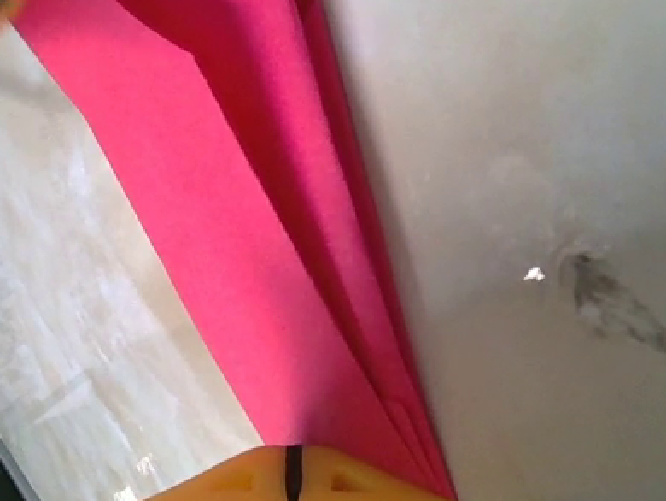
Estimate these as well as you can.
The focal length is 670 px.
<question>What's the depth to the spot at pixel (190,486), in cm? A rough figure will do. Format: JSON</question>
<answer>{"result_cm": 8}</answer>
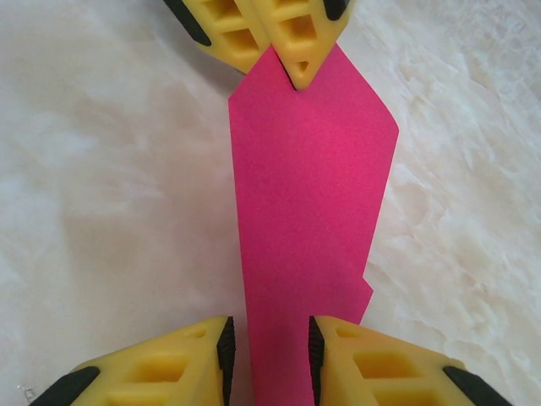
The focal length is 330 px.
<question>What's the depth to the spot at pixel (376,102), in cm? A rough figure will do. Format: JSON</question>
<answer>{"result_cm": 18}</answer>
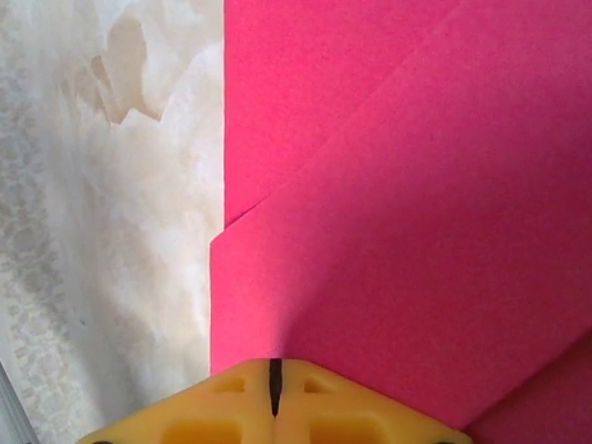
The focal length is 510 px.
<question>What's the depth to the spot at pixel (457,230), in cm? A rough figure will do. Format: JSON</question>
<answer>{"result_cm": 6}</answer>
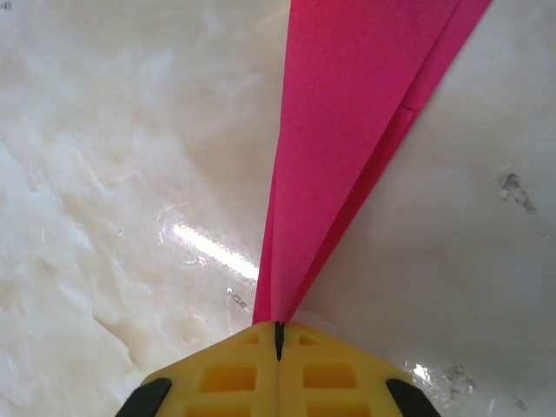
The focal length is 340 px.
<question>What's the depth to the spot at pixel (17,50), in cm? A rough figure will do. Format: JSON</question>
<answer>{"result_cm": 13}</answer>
